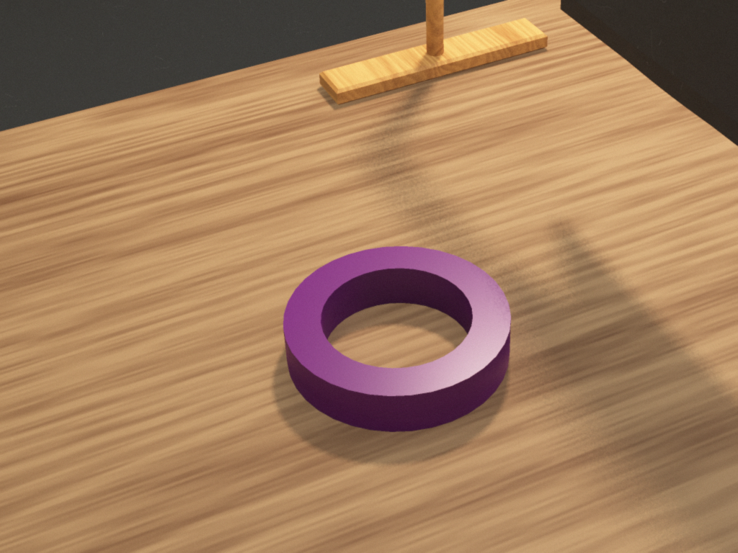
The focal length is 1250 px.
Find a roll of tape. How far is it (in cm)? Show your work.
Location: (397, 388)
Opposite edges: (285, 339), (509, 339)
Size in pixels = 509 − 285 = 224 px
Real size ≈ 11.0 cm
Distance from the camera = focal length × real size / size in pixels = 1250 × 11.0 / 224 = 61.4 cm
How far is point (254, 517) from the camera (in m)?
0.56
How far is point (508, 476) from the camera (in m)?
0.57
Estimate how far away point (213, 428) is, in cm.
60.2
